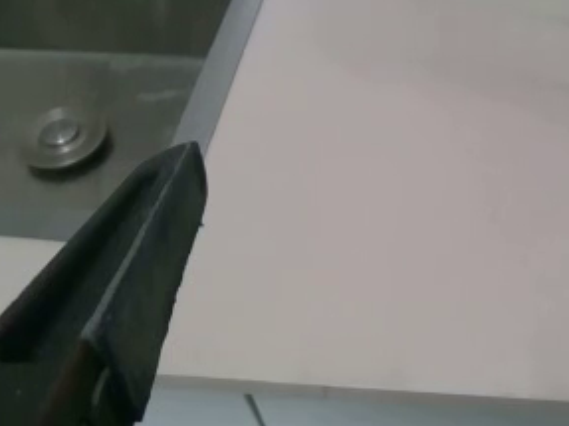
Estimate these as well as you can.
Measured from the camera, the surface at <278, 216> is 35.4 cm away.
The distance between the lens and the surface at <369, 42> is 44.3 cm.
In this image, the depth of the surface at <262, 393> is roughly 30.4 cm.
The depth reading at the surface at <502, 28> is 44.0 cm.
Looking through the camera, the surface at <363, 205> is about 35.2 cm away.
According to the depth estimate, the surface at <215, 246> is 34.7 cm from the camera.
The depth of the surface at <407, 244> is 33.3 cm.
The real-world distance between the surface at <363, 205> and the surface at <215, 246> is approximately 8.1 cm.
